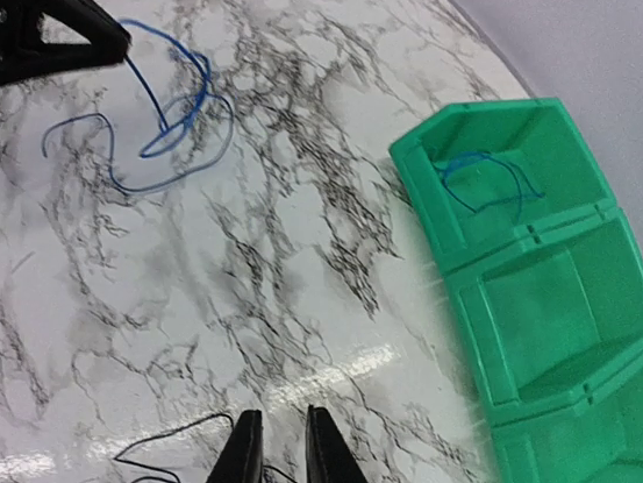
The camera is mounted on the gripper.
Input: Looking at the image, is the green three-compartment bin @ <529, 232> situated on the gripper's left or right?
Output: right
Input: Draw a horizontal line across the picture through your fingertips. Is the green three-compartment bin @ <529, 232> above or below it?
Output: above
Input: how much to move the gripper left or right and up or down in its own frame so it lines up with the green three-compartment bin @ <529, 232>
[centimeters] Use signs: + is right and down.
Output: [17.6, 2.7]
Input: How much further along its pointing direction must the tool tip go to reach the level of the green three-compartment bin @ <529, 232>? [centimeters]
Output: 15.7
